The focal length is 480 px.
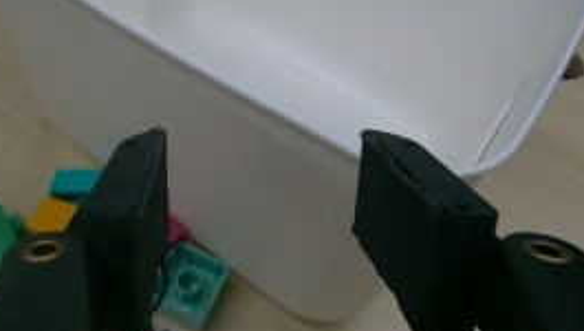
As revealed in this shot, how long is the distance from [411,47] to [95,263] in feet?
0.896

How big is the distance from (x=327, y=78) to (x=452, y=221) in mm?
288

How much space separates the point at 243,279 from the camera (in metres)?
0.260

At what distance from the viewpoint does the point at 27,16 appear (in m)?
0.197

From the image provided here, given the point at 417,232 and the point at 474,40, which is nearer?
the point at 417,232

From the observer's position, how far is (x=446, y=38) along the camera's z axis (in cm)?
28.8

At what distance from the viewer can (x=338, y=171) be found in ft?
0.465

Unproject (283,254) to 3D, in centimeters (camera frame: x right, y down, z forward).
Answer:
(-0.4, 3.7, 20.3)

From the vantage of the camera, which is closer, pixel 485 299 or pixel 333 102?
pixel 485 299

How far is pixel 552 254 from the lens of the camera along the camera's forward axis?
7.4 cm

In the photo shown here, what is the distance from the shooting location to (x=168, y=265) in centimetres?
24.2

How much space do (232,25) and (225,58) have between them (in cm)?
3.2

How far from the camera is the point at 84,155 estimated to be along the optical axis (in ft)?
0.958

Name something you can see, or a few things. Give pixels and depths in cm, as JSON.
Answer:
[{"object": "small colourful toy bricks", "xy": [190, 279], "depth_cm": 24.5}]

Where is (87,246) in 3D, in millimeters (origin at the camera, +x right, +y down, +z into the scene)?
(-30, 12, 67)

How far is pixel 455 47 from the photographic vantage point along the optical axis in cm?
28.6

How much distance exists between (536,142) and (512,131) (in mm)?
213

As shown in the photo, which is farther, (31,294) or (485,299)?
(485,299)
